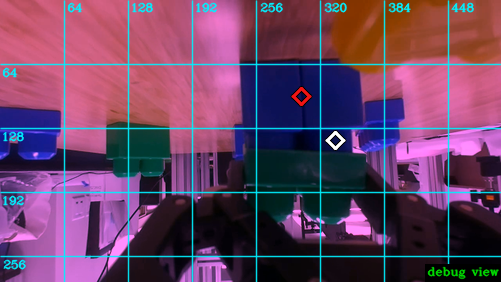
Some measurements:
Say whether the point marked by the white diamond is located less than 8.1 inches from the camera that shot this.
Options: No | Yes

Yes

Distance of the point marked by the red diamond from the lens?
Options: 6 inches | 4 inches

6 inches

